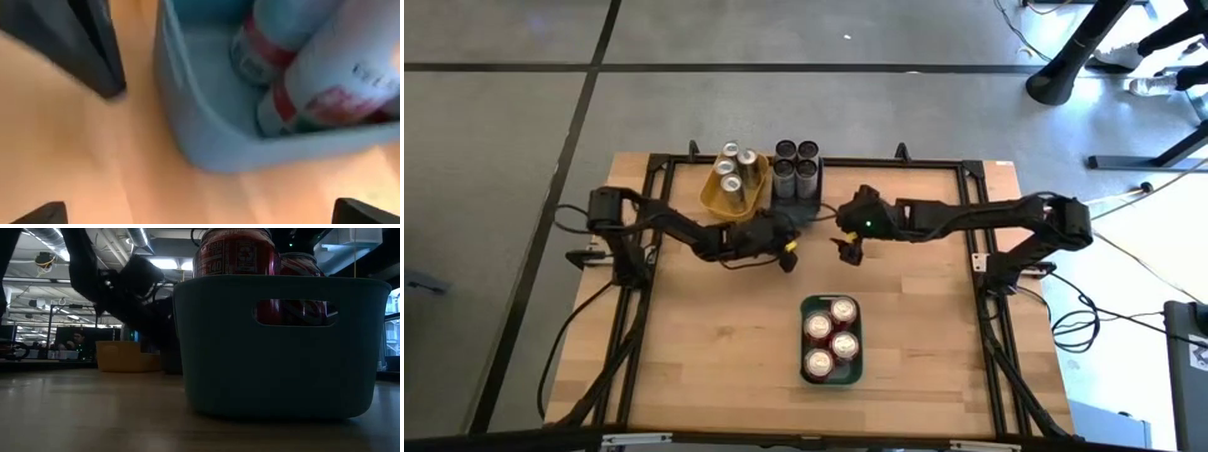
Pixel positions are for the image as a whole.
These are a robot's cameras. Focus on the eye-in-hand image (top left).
How far must the jaws travel forward to reach the level of the grey-blue tray at (218, 121)?
a. 0.176 meters b. 0.307 meters c. 0.101 meters
c.
left or right to line up w/ the grey-blue tray at (218, 121)?
a. left b. right
b.
